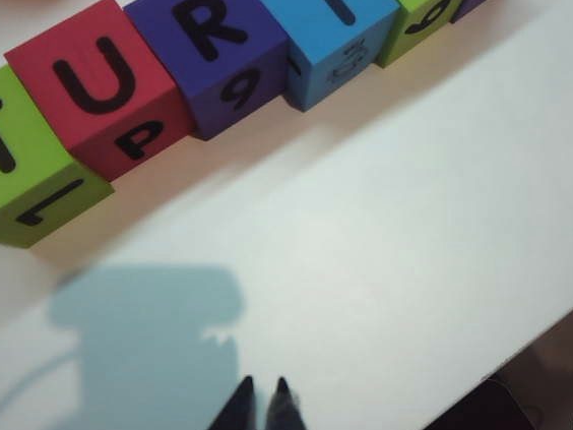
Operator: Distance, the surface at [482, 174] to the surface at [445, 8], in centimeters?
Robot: ~8.7 cm
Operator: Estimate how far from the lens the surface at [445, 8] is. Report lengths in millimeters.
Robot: It's roughly 231 mm from the lens.
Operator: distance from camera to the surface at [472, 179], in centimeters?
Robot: Approximately 24.2 cm.
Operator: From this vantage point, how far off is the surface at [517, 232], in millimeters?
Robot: Around 237 mm.
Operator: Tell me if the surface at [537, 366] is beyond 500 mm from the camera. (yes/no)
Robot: yes
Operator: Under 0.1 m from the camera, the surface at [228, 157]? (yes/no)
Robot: no
